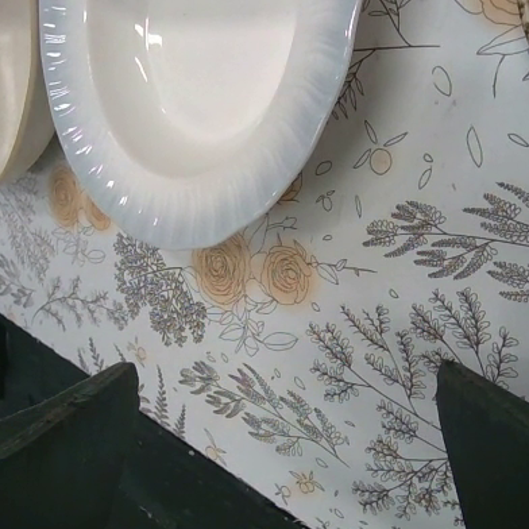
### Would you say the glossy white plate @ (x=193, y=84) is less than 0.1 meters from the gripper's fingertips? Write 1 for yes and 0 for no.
0

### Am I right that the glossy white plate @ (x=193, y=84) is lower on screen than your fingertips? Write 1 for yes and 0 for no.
0

